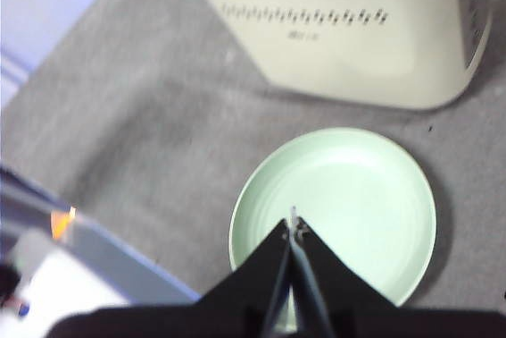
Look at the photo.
<question>how much to nudge the hand left or right for the plate at <357, 197>
Report lengths in centimetres.</question>
<answer>6.5 cm right.</answer>
<question>How far must I push the gripper forward so the fingertips line up with the plate at <357, 197>, in centimetres?</question>
<answer>24.0 cm.</answer>
